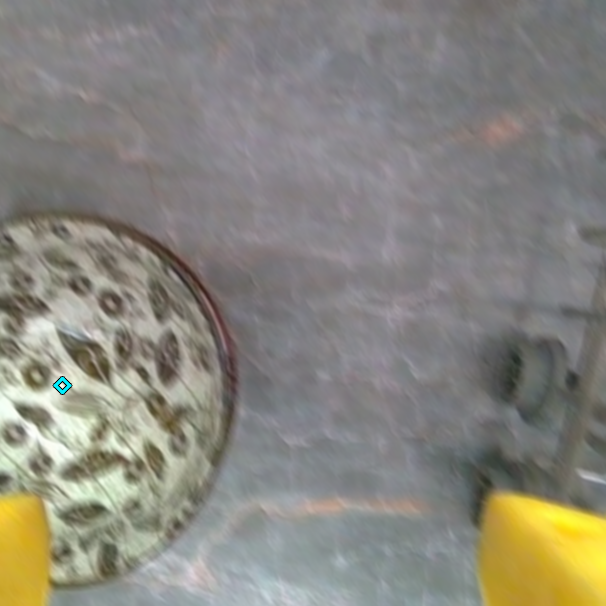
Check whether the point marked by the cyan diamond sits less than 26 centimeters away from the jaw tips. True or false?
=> True.
